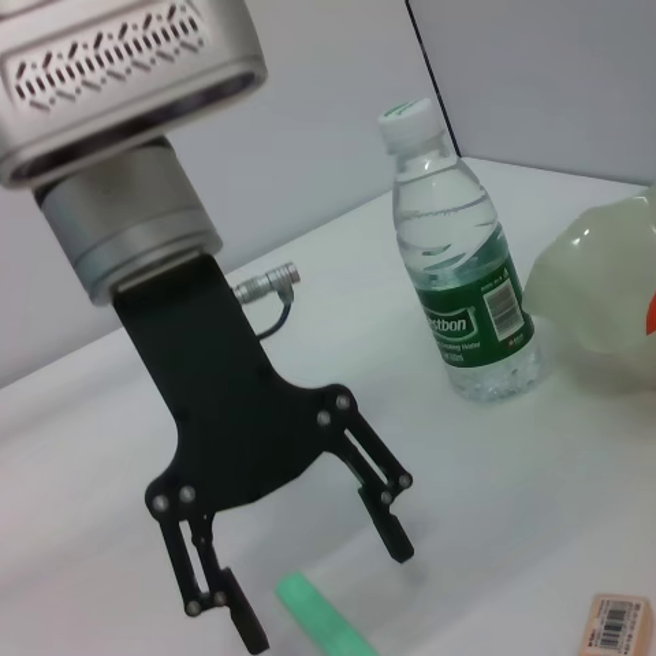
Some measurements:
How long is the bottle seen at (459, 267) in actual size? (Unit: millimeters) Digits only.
177

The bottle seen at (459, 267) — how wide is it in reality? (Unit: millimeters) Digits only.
59

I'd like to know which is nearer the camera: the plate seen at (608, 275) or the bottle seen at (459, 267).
bottle

